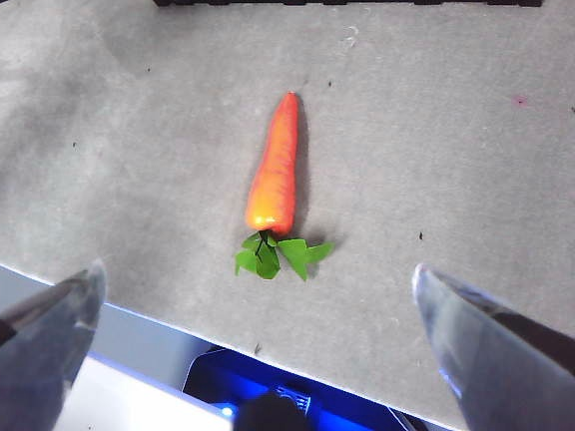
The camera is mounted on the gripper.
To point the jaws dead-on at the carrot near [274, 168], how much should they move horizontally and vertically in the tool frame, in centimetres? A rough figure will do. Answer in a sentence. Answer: Go 1 cm to the right and 5 cm down.
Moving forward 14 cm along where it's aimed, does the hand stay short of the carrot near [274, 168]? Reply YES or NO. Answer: YES
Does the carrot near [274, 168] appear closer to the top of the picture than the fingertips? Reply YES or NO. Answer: YES.
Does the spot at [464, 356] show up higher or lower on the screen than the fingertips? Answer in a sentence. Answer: The spot at [464, 356] is lower in the frame.
